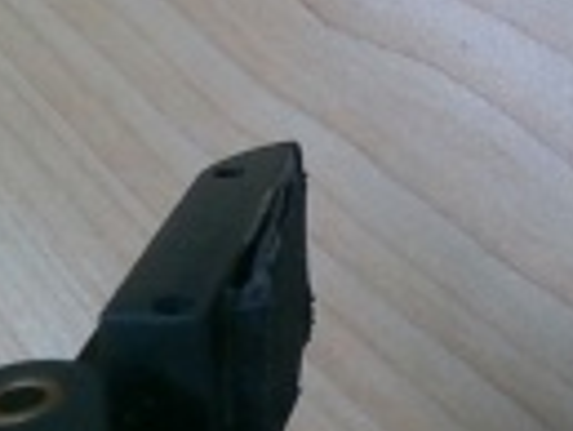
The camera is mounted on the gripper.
Operator: What depth does the camera see pixel (59, 344) at?
Robot: 155 millimetres
Operator: What's the range from the camera to pixel (33, 73)?
Robot: 179 millimetres
Operator: which one closer to camera, pixel (237, 411) or pixel (24, 313)?
Robot: pixel (237, 411)
Operator: Is the gap between the camera and pixel (126, 237) smaller than 290 millimetres?
Robot: yep
